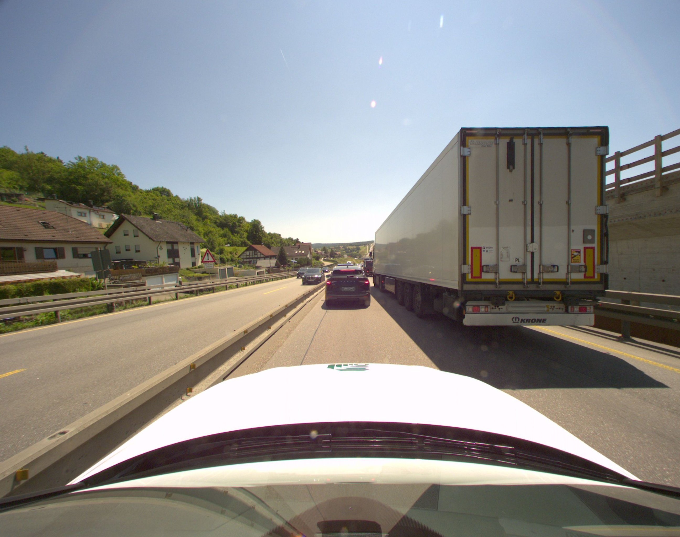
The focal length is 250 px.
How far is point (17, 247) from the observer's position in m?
23.9

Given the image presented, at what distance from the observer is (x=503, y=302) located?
228 inches

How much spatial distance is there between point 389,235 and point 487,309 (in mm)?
7925

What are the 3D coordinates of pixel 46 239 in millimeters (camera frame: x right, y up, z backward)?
(-30365, 2744, -25863)

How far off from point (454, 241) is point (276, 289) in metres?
16.6

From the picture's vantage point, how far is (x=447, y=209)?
16.9 ft

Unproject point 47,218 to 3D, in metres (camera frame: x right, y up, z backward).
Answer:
(-33.65, 5.46, -28.80)

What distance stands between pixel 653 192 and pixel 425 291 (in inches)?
300

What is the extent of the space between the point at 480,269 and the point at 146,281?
4401 cm

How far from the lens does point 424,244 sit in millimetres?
6730

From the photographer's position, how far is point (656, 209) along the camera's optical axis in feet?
25.1

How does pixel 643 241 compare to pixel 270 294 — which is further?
pixel 270 294

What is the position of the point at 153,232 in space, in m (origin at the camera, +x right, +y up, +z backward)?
(-35.83, 6.32, -47.67)

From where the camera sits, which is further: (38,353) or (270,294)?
(270,294)

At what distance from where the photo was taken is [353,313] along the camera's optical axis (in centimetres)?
841

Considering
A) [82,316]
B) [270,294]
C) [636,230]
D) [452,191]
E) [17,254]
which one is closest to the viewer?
[452,191]

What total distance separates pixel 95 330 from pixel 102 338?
5.14 ft

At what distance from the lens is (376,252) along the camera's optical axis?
57.3ft

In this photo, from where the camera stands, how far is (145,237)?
45.2 m

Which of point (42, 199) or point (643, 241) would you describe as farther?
point (42, 199)

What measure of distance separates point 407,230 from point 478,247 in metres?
4.37

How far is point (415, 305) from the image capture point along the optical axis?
27.1 ft

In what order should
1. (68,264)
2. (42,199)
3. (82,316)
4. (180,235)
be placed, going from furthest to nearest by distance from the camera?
(42,199) > (180,235) > (68,264) > (82,316)
